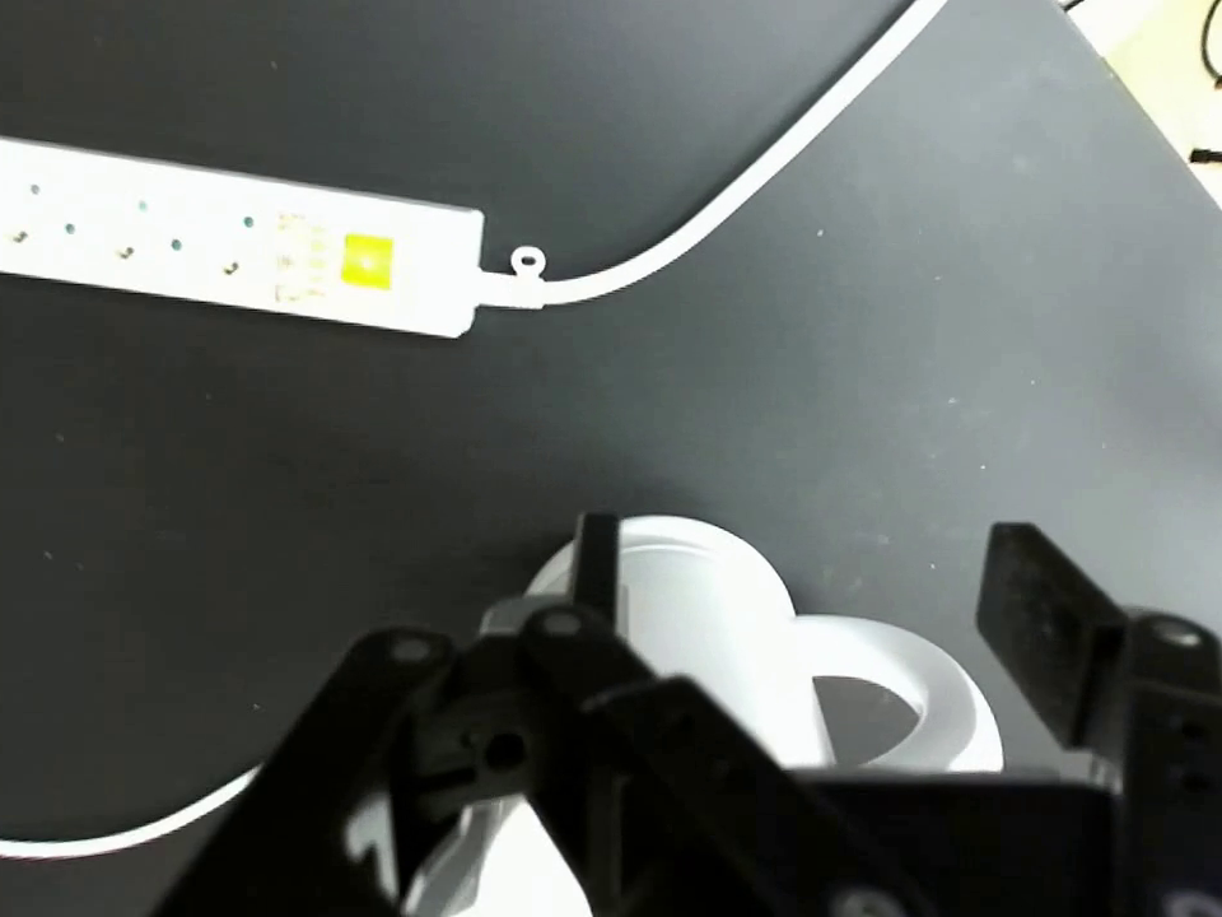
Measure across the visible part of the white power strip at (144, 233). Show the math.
Actual size ≈ 5.2 cm
Edge pixels: (137, 291), (154, 162)
Apparent size = √((154 − 137)² + (291 − 162)²) = 130 px
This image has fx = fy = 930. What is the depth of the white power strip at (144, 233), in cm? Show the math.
Depth = focal length × actual size ÷ apparent size = 930 × 5.2 ÷ 130 = 37.2 cm
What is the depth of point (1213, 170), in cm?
118.3
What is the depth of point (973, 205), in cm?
40.2
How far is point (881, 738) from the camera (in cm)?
48.6
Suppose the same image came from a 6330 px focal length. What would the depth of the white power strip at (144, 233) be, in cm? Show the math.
Depth = focal length × actual size ÷ apparent size = 6330 × 5.2 ÷ 130 = 253.2 cm
